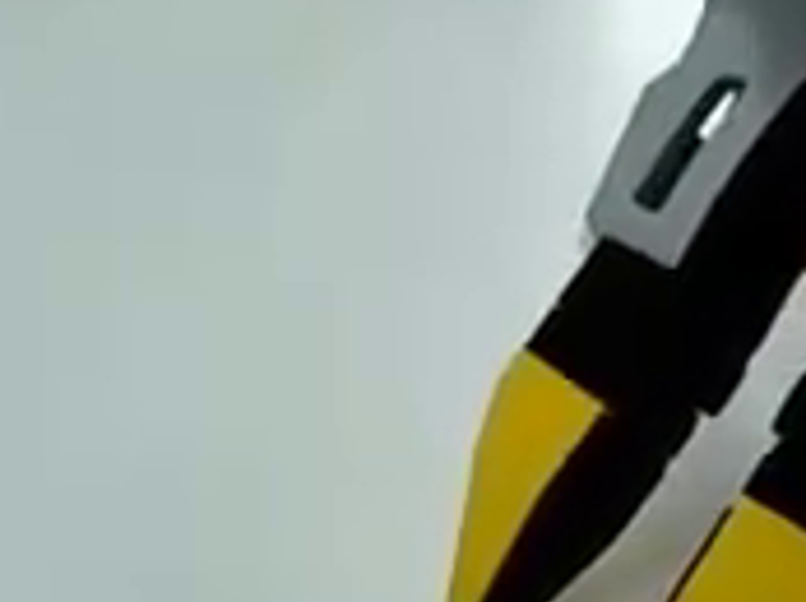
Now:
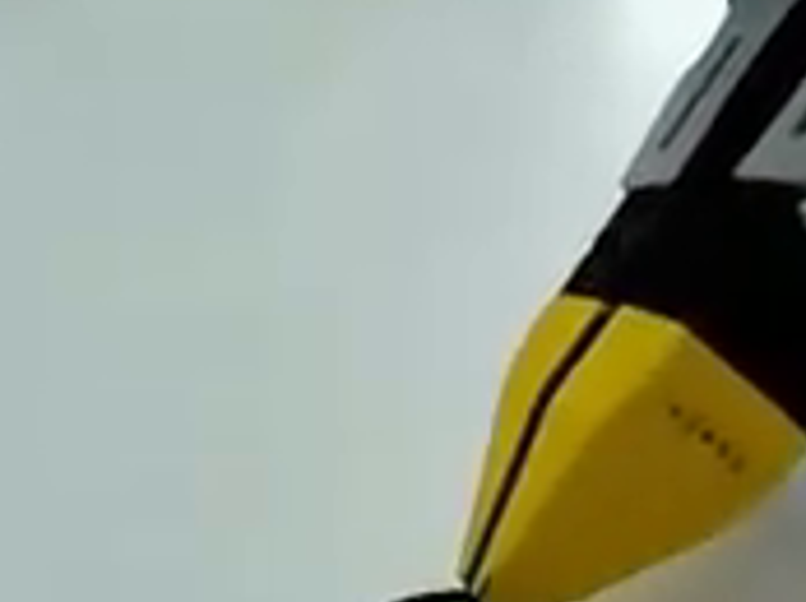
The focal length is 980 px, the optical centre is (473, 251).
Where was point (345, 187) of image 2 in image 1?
[341, 188]
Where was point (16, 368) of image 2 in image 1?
[13, 365]
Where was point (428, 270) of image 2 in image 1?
[425, 272]
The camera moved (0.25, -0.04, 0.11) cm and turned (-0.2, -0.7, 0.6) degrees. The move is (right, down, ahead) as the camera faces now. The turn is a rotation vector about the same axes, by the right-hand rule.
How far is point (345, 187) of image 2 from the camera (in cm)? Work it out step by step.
Same point in image 1: (341, 188)
Lens distortion: small
With the camera's turn undone = (341, 188) rotated by (0.2, 0.7, -0.6) degrees = (352, 186)
Shift in x = 352 - 345 = 7 px, too small to triangulate
Depth ≈ 29.7 cm
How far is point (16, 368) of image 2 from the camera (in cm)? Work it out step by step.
Same point in image 1: (13, 365)
Lens distortion: too large to triangulate
Depth ≈ 22.0 cm
